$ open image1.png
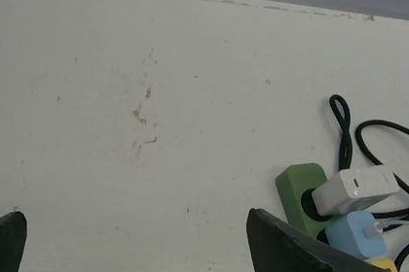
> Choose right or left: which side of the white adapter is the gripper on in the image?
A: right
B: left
B: left
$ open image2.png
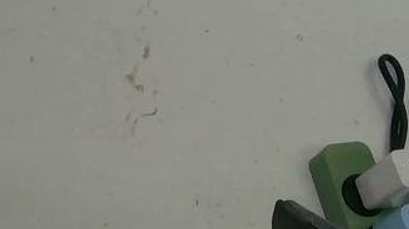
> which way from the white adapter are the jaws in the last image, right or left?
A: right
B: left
B: left
